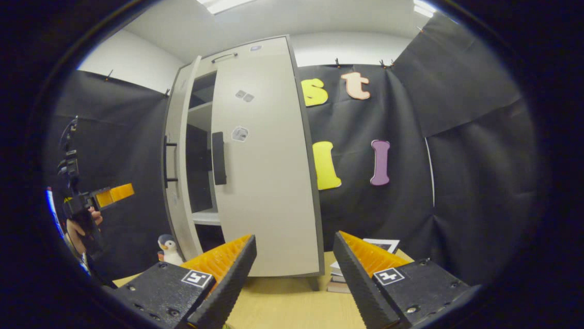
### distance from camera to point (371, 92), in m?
The depth of point (371, 92) is 0.926 metres.

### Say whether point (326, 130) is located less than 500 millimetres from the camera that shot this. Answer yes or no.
No

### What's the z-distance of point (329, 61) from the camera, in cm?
The distance between the lens and point (329, 61) is 105.2 centimetres.

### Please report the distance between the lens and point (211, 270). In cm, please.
The estimated depth of point (211, 270) from the camera is 7.6 centimetres.

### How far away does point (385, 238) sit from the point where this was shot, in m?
From where the picture was taken, point (385, 238) is about 0.882 metres away.

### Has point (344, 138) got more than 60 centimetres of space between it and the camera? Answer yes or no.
Yes

